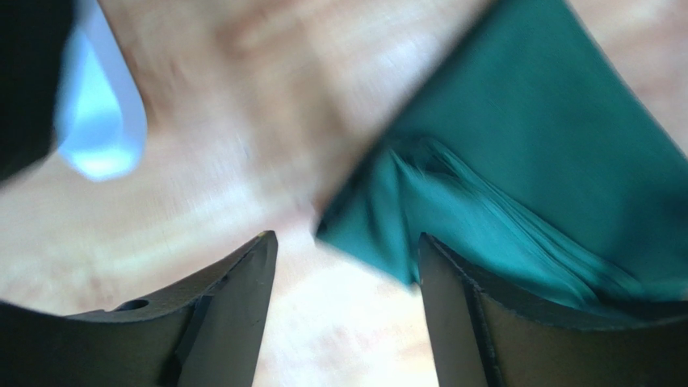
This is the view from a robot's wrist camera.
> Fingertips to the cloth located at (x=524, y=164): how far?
0.119 m
